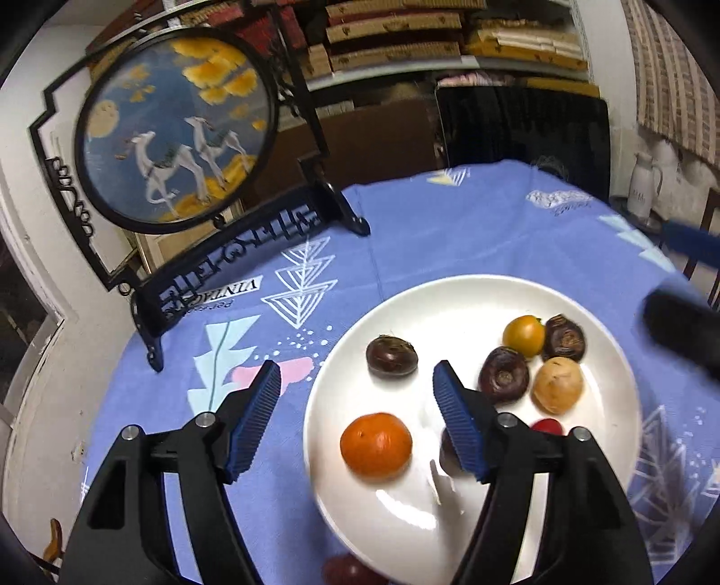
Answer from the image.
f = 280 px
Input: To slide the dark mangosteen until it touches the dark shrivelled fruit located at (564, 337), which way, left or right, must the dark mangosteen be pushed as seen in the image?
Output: right
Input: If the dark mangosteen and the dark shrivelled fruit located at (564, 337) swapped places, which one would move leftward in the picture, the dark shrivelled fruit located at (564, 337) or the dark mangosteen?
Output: the dark shrivelled fruit
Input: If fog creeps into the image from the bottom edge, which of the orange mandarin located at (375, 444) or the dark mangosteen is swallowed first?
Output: the orange mandarin
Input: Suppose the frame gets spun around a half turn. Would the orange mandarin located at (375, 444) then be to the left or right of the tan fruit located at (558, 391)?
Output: right
